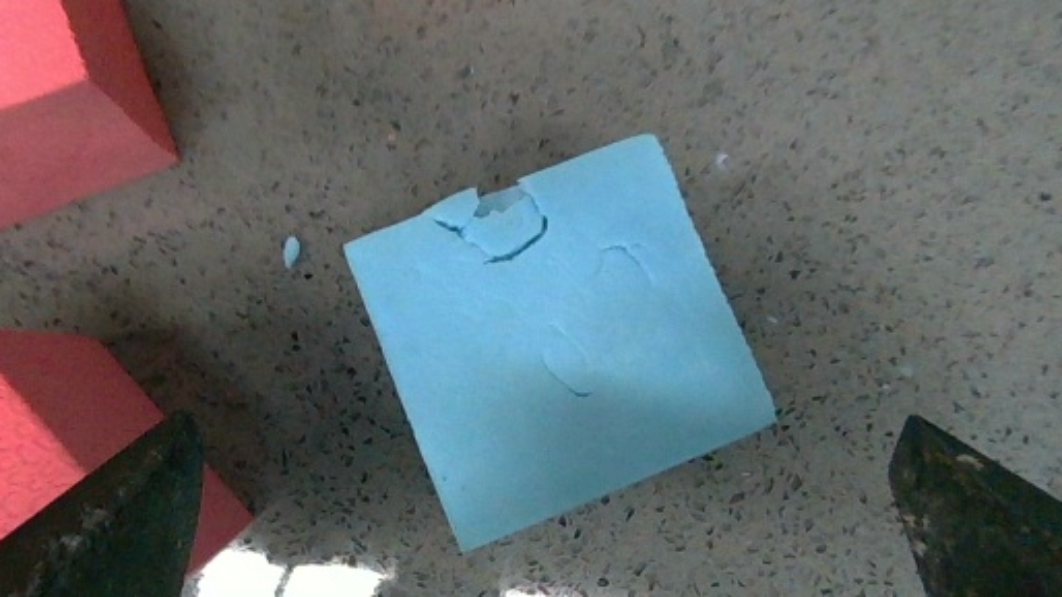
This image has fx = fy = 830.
Tell me the width of the marked blue block at (x=569, y=354) in the real world.
1. 10.8 centimetres
2. 35.9 centimetres
3. 19.7 centimetres
4. 5.9 centimetres
Answer: 4
Let me know the depth of the marked blue block at (x=569, y=354).
1. 29.4 centimetres
2. 7.0 centimetres
3. 14.4 centimetres
Answer: 3
